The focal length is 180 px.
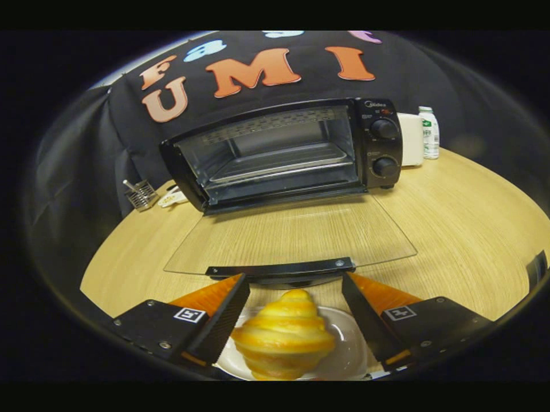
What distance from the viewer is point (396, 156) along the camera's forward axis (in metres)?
0.220

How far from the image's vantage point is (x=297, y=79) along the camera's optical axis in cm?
54.6

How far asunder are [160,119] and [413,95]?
47.47 inches

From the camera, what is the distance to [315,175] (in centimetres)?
28.8

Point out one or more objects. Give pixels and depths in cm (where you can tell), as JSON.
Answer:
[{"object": "glass door", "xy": [291, 234]}, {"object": "white box", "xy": [411, 139], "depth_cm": 29.8}, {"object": "white plate", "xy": [348, 357]}, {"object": "small wire holder", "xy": [141, 194]}, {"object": "toaster oven", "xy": [282, 152]}, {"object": "croissant", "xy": [285, 338]}]

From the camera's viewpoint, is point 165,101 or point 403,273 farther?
point 165,101

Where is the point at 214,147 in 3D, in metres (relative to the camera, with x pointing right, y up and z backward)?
(-0.125, 0.134, -0.343)

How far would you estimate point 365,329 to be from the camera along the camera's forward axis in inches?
2.88

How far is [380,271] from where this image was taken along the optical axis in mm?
142

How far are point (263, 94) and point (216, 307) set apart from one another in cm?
77.2

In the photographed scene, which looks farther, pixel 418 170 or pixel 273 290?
pixel 418 170

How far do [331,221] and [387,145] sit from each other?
0.152m

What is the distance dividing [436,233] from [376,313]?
0.165 metres

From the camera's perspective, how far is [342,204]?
263 millimetres

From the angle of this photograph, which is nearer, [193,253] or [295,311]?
[295,311]

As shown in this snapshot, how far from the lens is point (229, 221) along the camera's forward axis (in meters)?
0.298

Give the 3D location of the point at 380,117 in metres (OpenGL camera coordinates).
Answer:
(0.137, 0.139, -0.189)

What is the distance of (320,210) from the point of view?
0.866 feet
